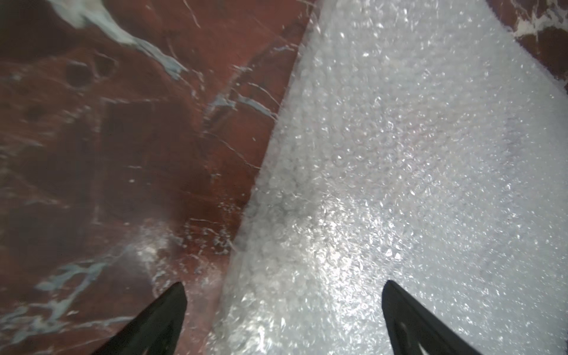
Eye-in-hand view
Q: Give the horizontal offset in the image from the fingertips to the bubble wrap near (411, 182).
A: Right 10.4 cm.
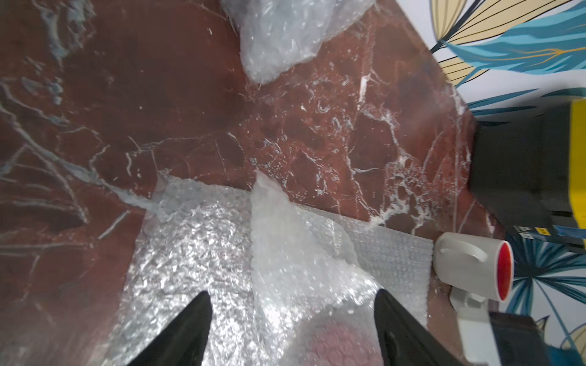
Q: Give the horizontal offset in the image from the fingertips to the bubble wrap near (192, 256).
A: Left 7.7 cm.
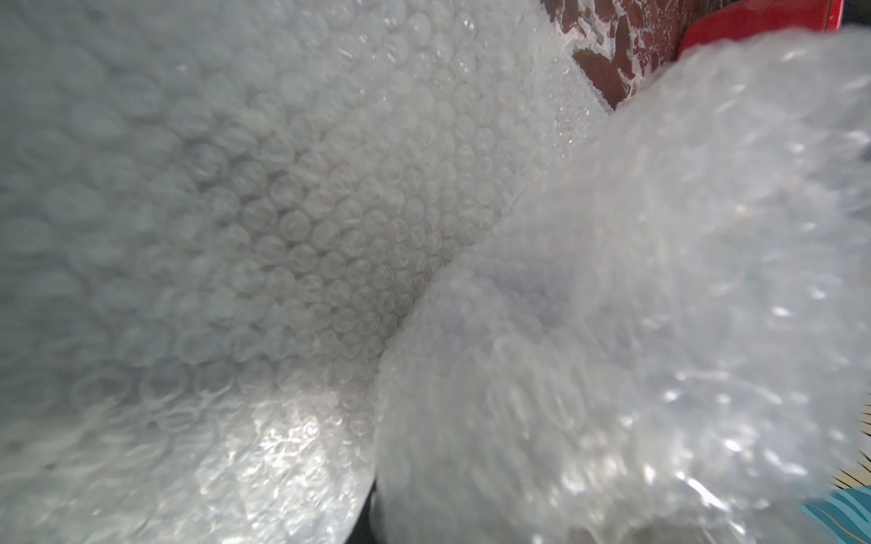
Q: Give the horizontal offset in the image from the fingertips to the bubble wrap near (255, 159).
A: Left 5.6 cm.
